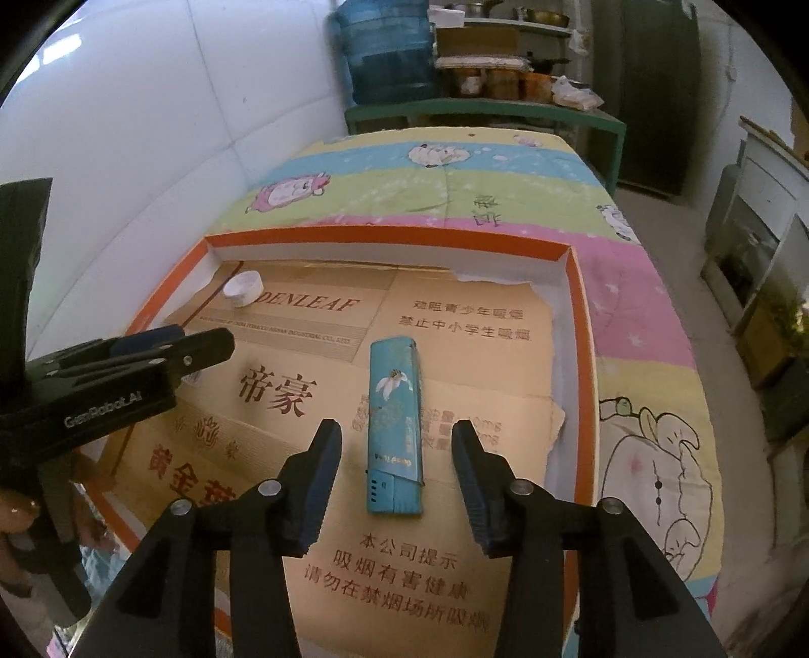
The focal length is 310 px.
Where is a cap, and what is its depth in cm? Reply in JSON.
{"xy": [243, 287], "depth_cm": 20.6}
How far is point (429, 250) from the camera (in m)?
0.194
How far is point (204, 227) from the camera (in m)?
0.349
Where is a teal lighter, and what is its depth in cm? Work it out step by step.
Location: (396, 423)
Endpoints: (368, 426), (421, 425)
Size in the image = sqrt((421 - 368)^2 + (426 - 425)^2) = 53 px
Physical size ≈ 2.3 cm
Depth = focal length * physical size / size in the image = 310 * 2.3 / 53 = 13.5 cm
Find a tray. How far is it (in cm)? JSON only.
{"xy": [582, 324], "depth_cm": 12.9}
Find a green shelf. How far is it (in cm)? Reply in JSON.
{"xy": [486, 109], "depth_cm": 63.5}
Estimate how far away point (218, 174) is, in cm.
35.2
